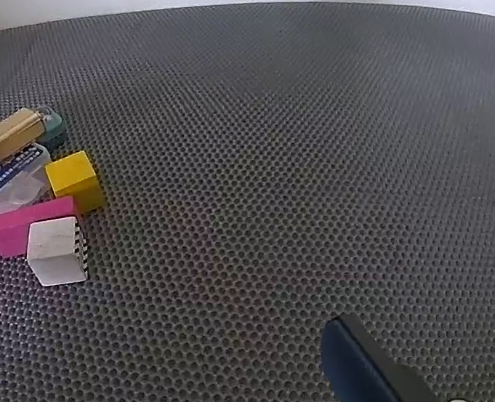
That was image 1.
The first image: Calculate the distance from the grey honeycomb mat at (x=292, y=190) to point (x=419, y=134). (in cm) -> 13.1 cm
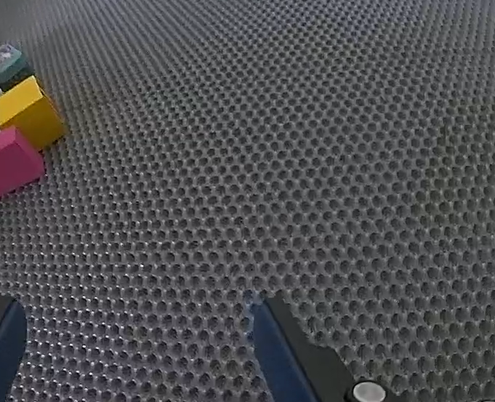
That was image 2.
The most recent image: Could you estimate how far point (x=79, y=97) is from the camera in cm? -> 24.4 cm
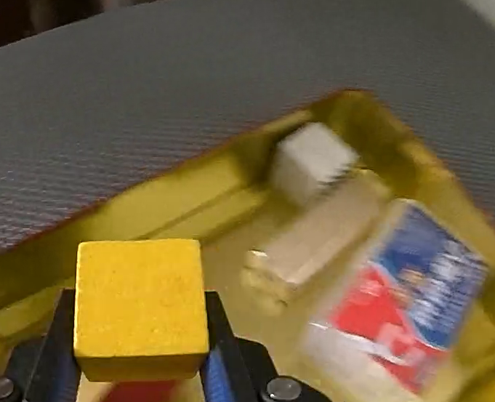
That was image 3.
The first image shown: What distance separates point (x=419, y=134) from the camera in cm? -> 35.9 cm
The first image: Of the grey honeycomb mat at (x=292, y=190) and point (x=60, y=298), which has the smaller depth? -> point (x=60, y=298)
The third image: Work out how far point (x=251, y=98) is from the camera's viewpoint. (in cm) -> 29.1 cm
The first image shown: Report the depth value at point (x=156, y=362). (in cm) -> 23.6 cm
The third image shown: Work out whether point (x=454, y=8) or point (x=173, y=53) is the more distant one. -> point (x=454, y=8)
